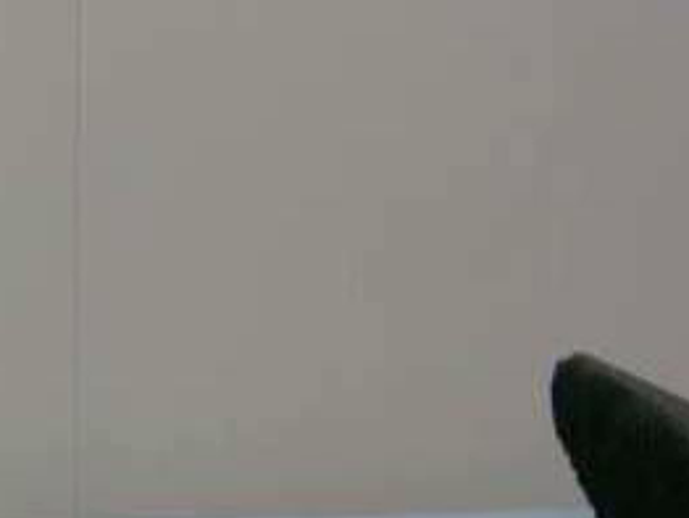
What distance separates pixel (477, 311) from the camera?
27.3 inches

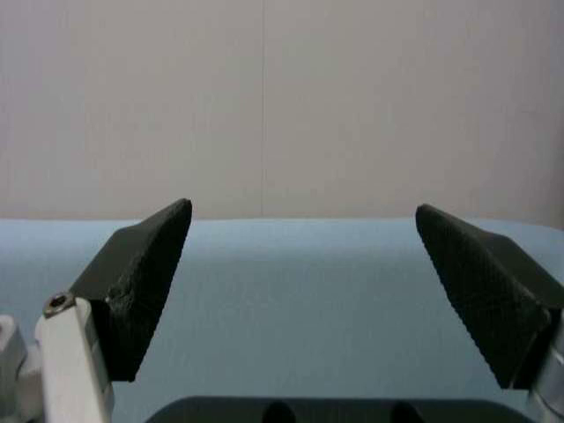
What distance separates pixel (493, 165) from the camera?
25.9 inches

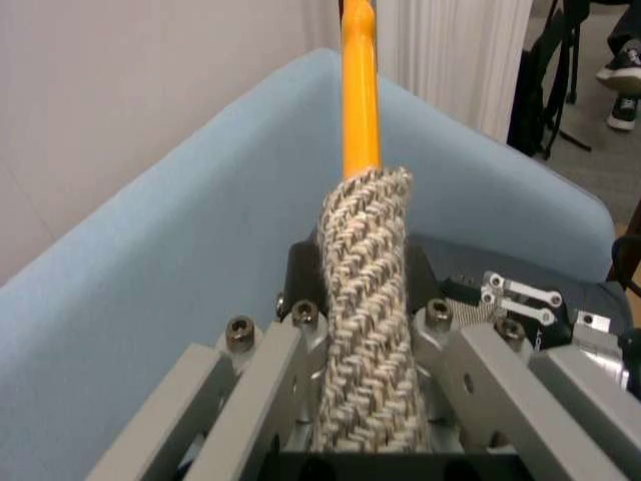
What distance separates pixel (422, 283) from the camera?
4.3 inches

